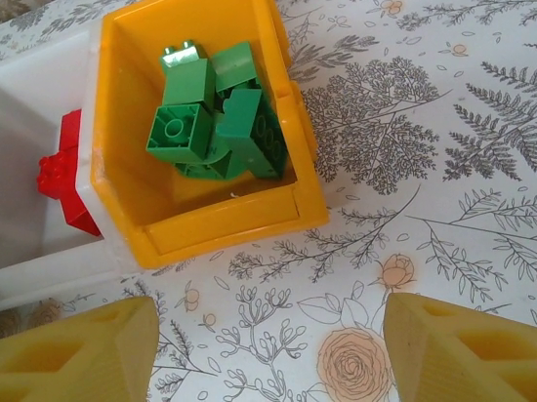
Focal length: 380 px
Q: The red lego at column 59, row 168 is not as close as the green lego at column 249, row 129 to which side edge of the photo, left or right?
A: right
Q: If the orange-yellow bin at column 134, row 192 were shoved to the right across the picture, would it head toward the edge or the middle?
A: the middle
Q: Suppose the red lego at column 59, row 168 gets nudged to the left in the picture; would it end up more centred?
A: no
